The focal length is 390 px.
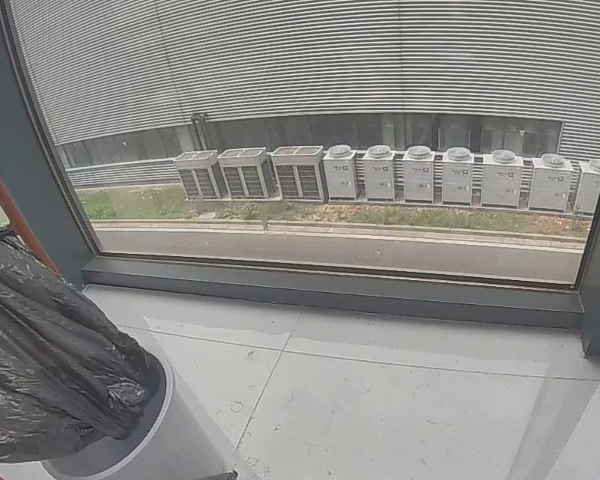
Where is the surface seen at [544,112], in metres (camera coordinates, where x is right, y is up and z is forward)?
(0.409, 0.238, 0.579)

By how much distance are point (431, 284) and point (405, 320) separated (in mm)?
103

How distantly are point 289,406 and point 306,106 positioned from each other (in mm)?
574

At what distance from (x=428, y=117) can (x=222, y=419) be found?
0.691 meters

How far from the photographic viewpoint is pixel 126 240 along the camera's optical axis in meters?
1.215

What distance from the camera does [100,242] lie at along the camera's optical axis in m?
1.284

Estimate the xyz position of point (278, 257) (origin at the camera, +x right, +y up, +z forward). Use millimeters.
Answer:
(-56, -42, 1012)

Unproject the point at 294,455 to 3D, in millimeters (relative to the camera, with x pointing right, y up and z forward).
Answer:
(-26, -371, 630)

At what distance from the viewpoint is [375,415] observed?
654 millimetres

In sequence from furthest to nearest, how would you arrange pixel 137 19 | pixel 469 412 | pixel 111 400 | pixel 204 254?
pixel 204 254
pixel 137 19
pixel 469 412
pixel 111 400

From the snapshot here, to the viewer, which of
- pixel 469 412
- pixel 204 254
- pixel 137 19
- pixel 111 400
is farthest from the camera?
pixel 204 254

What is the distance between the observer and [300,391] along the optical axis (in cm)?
74.5

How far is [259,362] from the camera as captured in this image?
2.734 ft

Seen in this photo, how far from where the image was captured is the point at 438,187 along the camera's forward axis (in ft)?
2.415

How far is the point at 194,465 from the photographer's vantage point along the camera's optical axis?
1.748ft

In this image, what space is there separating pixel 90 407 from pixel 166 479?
0.142 meters

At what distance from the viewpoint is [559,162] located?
608 mm

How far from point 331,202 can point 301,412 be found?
1.444 ft

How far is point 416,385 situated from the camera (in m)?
0.686

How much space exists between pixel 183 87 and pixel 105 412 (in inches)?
25.85

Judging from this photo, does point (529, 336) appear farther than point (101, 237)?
No

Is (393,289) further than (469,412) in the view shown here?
Yes
